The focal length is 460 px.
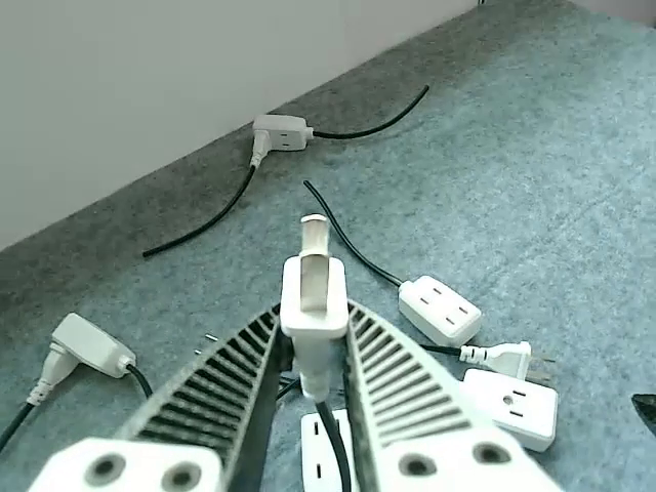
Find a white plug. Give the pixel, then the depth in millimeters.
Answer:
(313, 292), 119 millimeters

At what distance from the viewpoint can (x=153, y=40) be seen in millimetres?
378

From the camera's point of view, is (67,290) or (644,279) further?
(67,290)

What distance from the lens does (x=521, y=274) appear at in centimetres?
33.0

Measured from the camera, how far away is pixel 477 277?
333 millimetres

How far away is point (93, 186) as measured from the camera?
41.4cm

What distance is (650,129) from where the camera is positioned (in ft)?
1.359

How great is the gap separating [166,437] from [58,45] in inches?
13.93

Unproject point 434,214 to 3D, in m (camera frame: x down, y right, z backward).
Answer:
(-0.025, 0.086, -0.375)

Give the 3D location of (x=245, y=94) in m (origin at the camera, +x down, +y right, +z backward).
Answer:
(-0.150, -0.082, -0.460)

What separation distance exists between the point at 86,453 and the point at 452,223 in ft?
1.075

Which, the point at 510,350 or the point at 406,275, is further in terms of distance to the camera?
the point at 406,275

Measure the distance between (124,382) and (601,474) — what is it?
0.285 m

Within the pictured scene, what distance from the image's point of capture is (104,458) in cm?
7.4

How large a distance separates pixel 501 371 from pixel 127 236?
0.306m

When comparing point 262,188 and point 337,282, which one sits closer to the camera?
point 337,282

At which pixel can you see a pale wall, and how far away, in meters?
[155, 83], 0.398 meters

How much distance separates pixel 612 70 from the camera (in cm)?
48.1

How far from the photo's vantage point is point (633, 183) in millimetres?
374
